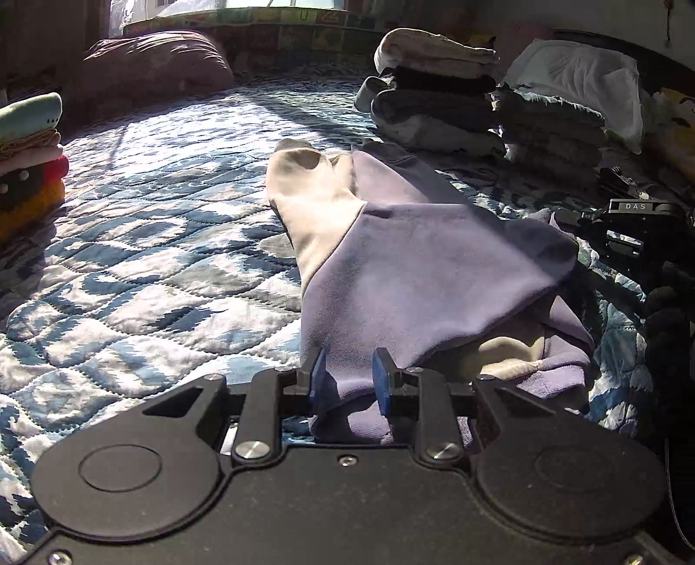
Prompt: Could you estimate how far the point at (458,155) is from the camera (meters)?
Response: 0.508

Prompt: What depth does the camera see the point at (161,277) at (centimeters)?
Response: 20.6

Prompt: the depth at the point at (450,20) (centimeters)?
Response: 143.9

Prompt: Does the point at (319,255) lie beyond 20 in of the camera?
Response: Nope.

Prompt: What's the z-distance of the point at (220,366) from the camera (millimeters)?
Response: 162

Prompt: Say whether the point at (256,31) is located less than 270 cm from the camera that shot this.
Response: Yep.

